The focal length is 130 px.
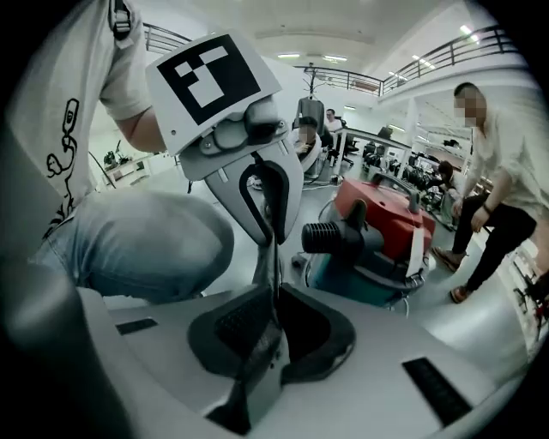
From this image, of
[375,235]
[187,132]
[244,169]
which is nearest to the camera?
[187,132]

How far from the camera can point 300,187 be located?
0.139 m

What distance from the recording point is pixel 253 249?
2.447 feet

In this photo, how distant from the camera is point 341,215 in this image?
0.262m

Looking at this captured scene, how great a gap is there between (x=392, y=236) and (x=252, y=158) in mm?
245

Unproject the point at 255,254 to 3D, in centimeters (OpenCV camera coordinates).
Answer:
(-11.3, 20.6, 72.2)

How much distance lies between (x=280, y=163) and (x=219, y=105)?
78 mm

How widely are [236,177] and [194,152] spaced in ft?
0.157

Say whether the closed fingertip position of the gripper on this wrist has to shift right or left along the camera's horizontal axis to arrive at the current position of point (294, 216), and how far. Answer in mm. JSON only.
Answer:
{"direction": "right", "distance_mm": 29}

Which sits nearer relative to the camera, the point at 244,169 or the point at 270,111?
the point at 270,111

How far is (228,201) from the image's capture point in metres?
0.127

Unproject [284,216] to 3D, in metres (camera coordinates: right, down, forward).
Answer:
(0.010, -0.002, 0.143)

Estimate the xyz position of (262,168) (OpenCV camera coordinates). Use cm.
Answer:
(-1.4, -5.5, 13.6)

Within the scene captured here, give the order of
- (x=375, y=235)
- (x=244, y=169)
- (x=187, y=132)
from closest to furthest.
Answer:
(x=187, y=132) < (x=244, y=169) < (x=375, y=235)

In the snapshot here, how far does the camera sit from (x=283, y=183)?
137 mm

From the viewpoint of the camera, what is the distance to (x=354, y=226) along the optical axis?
0.188 metres

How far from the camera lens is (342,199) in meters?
0.268

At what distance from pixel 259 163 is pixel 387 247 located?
0.802 feet

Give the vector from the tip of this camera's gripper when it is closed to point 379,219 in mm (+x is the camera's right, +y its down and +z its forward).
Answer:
(185, -50, 80)

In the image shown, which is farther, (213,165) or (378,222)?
(378,222)

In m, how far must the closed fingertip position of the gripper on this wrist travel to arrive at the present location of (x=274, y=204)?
0.088

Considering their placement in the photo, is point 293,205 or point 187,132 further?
point 293,205

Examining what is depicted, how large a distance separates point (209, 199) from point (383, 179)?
127.0 cm

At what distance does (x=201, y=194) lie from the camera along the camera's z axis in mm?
1236

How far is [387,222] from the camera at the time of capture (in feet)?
0.587
